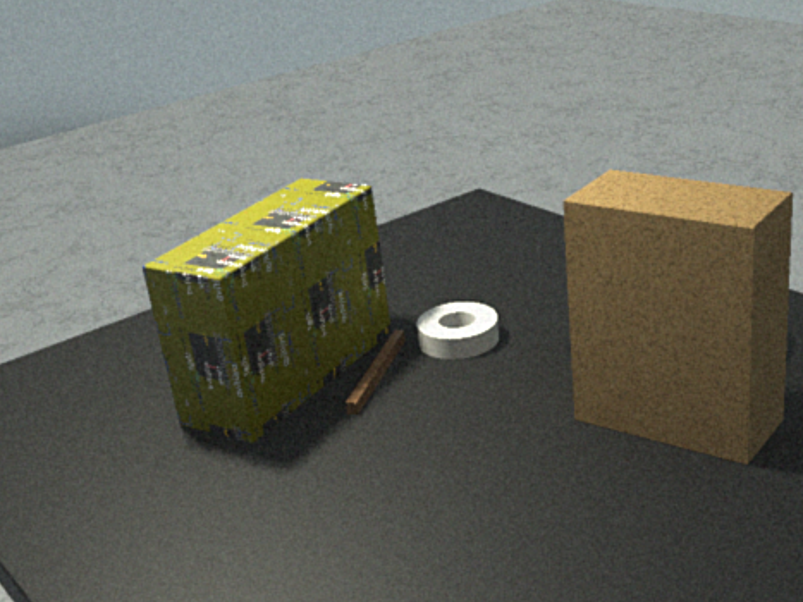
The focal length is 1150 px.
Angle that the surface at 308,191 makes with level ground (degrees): 0 deg
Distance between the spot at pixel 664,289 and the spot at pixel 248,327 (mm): 295 millimetres
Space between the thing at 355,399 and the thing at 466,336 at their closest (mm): 13 millimetres
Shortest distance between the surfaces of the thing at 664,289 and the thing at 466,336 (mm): 118 millimetres
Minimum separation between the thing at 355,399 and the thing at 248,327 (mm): 13 millimetres
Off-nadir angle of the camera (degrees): 65 deg
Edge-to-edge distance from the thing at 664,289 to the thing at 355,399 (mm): 165 millimetres
